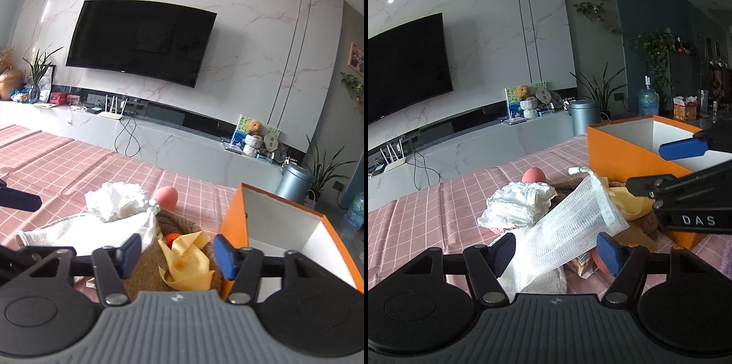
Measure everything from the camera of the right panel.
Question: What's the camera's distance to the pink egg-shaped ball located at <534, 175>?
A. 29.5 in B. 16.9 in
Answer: B.

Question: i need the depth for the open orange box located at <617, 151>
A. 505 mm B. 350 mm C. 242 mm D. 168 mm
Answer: B.

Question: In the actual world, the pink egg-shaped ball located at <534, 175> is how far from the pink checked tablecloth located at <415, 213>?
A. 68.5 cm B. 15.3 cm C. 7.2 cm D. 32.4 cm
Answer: D.

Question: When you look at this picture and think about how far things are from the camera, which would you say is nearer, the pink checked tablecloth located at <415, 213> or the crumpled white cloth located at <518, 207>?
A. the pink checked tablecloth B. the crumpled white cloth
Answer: B.

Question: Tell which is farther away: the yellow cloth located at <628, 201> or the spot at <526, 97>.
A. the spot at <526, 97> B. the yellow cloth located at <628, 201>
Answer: A.

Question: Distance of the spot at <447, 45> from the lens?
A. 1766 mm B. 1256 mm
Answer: B.

